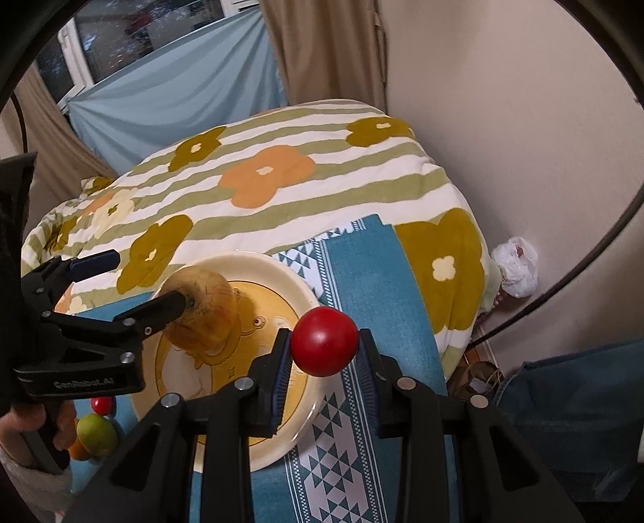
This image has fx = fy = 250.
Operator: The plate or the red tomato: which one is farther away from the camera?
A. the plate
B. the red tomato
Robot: A. the plate
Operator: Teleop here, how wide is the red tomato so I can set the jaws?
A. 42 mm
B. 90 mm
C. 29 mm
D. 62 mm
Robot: C. 29 mm
